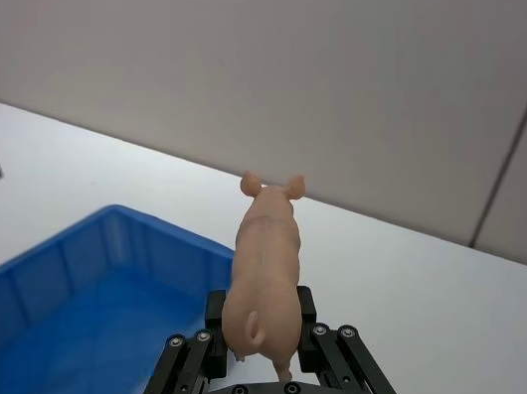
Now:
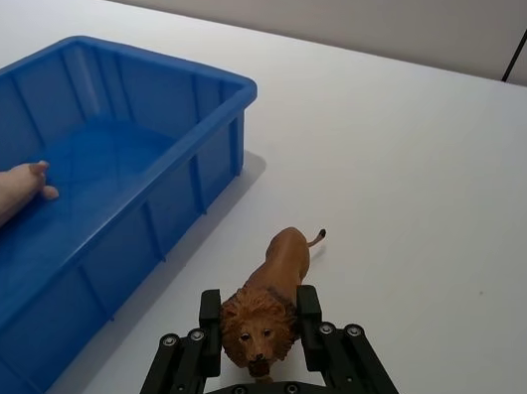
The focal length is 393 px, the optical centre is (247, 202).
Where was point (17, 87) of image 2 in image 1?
[62, 252]
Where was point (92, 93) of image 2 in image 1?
[120, 248]
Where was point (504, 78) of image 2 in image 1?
[472, 244]
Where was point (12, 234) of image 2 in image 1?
[41, 386]
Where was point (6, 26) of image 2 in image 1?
[48, 164]
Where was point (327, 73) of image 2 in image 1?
[320, 231]
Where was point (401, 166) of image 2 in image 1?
[380, 332]
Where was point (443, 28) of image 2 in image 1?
[418, 198]
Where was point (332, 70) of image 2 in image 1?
[324, 228]
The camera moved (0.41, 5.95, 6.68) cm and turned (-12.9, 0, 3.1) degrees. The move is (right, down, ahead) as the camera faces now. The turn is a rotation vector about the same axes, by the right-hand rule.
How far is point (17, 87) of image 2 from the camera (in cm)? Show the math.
In image 1: (62, 252)
Lens distortion: small
Without the rotation = (62, 252) rotated by (12.9, 0, -3.1) degrees = (64, 173)
Shift in y = 173 - 87 = 86 px
Pixels from centre = 173 - 202 = -29 px
Depth = (focal length * move down - pixels from centre * move ahead) / shift = (393 * 5.95 - (-29) * 6.68) / 86 = (2338.35 - (-193.72)) / 86 = 2532.07 / 86 = 29.4 cm
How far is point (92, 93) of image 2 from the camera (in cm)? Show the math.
In image 1: (120, 248)
Lens distortion: small
Without the rotation = (120, 248) rotated by (12.9, 0, -3.1) degrees = (121, 166)
Shift in y = 166 - 93 = 73 px
Pixels from centre = 166 - 202 = -36 px
Depth = (focal length * move down - pixels from centre * move ahead) / shift = (393 * 5.95 - (-36) * 6.68) / 73 = (2338.35 - (-240.48)) / 73 = 2578.83 / 73 = 35.3 cm
